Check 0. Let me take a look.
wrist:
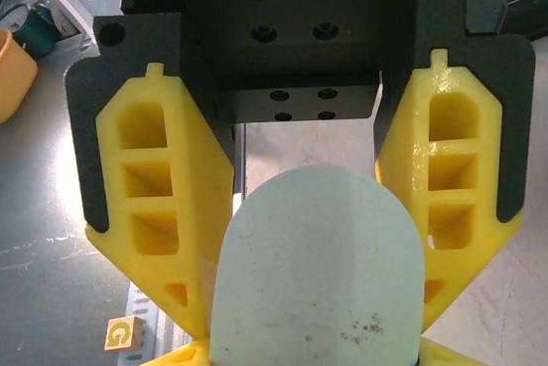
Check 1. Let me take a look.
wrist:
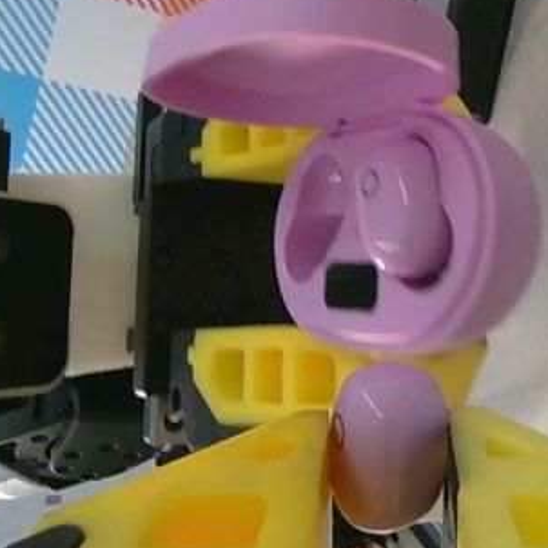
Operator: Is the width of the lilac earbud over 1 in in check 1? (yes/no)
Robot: No
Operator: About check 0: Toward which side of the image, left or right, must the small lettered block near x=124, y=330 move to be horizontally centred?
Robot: Right
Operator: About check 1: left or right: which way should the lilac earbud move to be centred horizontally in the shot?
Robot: Left
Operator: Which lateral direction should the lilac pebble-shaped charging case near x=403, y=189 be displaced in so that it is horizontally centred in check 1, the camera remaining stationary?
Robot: Left
